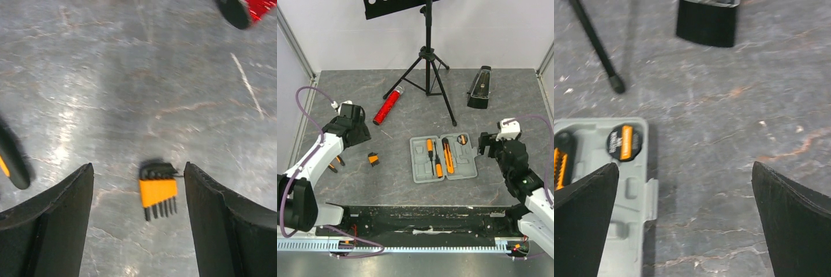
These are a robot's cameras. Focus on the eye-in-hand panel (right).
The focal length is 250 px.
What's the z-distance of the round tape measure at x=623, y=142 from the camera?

11.5 inches

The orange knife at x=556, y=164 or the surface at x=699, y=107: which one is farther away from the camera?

the surface at x=699, y=107

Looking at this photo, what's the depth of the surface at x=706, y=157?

12.0 inches

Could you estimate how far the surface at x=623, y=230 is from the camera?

10.2 inches

